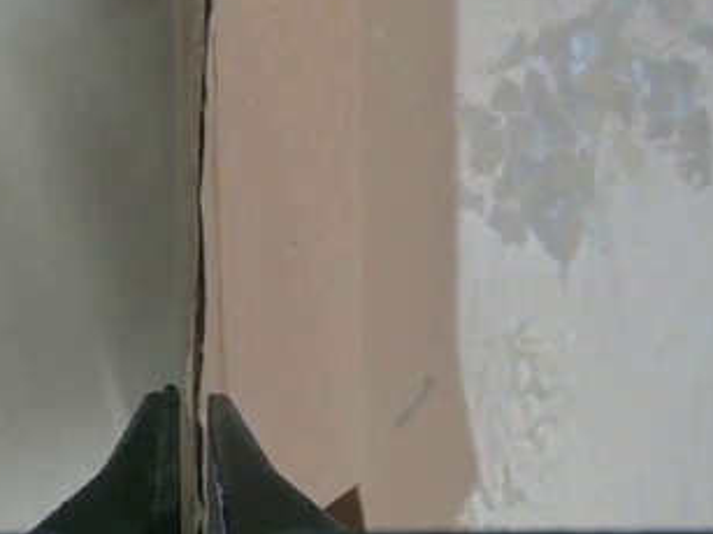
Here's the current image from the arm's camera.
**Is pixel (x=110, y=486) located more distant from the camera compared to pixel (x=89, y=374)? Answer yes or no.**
No.

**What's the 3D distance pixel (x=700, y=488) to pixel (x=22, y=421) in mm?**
305 mm.

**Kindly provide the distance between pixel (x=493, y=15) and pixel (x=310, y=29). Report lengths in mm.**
241 mm.

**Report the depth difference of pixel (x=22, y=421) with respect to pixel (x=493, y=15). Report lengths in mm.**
-92 mm.

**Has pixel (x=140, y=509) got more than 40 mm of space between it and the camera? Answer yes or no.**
Yes.

